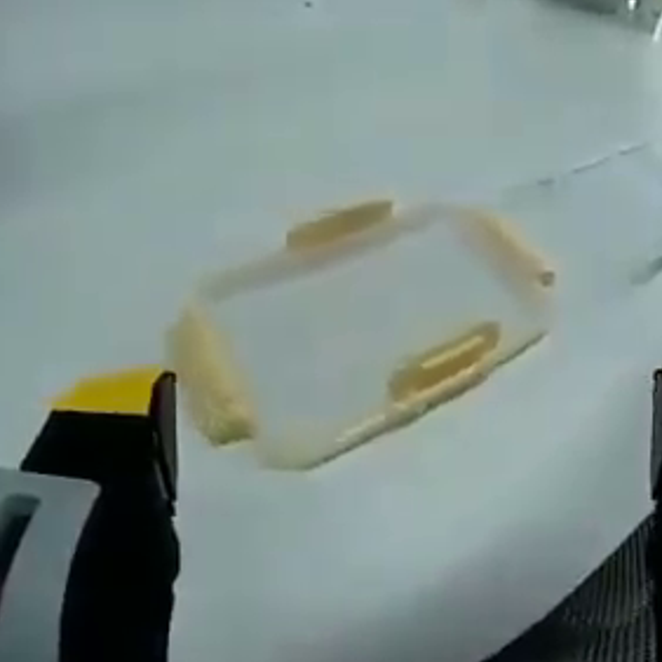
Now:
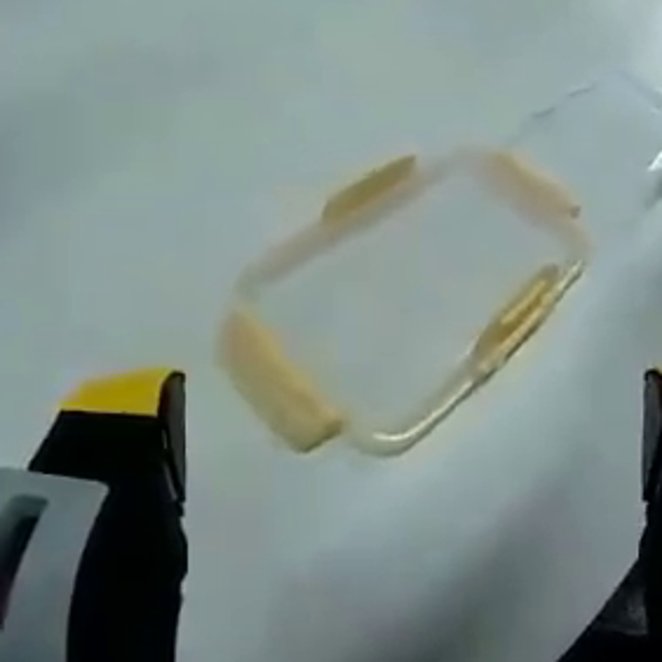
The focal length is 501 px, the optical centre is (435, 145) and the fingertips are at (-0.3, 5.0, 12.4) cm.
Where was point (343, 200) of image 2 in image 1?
[308, 232]
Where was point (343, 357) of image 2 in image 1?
[275, 373]
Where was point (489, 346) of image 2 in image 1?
[407, 388]
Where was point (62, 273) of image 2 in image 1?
[62, 253]
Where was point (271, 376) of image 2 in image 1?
[205, 375]
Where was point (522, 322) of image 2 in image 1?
[451, 374]
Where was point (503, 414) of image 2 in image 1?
[413, 457]
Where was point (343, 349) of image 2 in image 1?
[278, 365]
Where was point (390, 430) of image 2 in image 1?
[297, 446]
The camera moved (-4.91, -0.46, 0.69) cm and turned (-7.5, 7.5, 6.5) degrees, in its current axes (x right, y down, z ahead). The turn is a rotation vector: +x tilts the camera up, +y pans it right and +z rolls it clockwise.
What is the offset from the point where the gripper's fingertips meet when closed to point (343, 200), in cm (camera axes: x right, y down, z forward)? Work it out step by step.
Same point in image 1: (308, 232)
Lens distortion: small
Without the rotation = (308, 232) rotated by (7.5, -7.5, -6.5) degrees = (246, 186)
Disparity in x = 246 - 343 = -97 px
Pixels from centre = 246 - 435 = -189 px
Depth = (focal length · move right - pixels from centre · move ahead) / disparity = (501 · (-4.91) - (-189) · 0.69) / (-97) = (-2459.91 - (-130.41)) / (-97) = -2329.5 / (-97) = 24.0 cm
Right of the camera = (x - centre x) · depth / focal length = (343 - 435) · 24.0 / 501 = -4.4 cm
Down from the camera = (y - centre y) · depth / focal length = (200 - 145) · 24.0 / 501 = 2.6 cm
From the fingertips = (right, down, depth) - fingertips = (-4.4, 2.6, 24.0) - (-0.3, 5.0, 12.4) = (-4.1, -2.4, 11.6) cm
Between the fingers? no
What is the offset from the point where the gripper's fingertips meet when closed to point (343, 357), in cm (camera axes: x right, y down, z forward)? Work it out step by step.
Same point in image 1: (275, 373)
Lens distortion: too large to triangulate
Estimated depth ≈ 19.7 cm
Right of the camera ≈ -3.9 cm
Down from the camera ≈ 9.1 cm
From the fingertips = (right, down, depth) - fingertips = (-3.9, 9.1, 19.7) - (-0.3, 5.0, 12.4) = (-3.6, 4.1, 7.3) cm
Between the fingers? no
